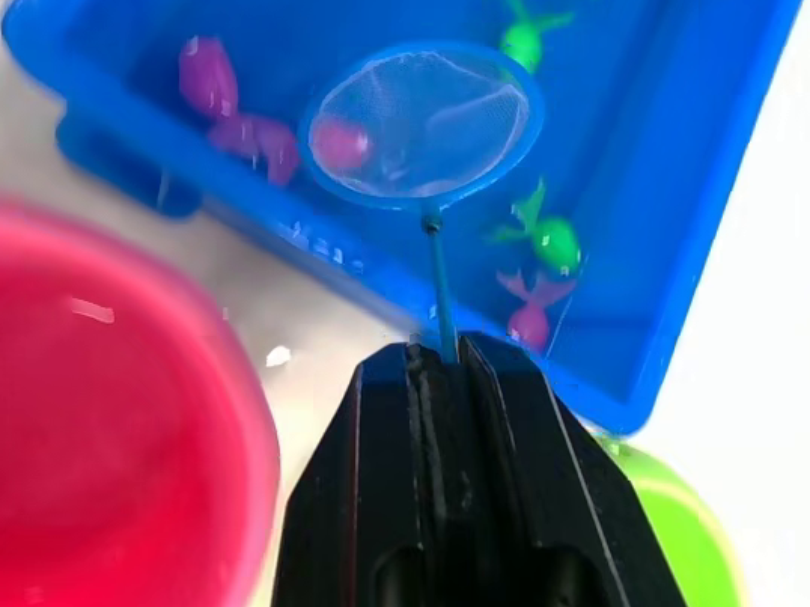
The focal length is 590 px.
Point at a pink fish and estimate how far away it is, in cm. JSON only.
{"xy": [207, 77], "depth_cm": 19.3}
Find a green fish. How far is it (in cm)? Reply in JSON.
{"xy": [551, 235], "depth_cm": 24.1}
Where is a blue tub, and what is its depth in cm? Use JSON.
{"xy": [655, 82], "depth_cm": 26.4}
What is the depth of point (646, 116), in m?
0.258
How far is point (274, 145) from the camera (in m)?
0.204
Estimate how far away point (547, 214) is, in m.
0.247
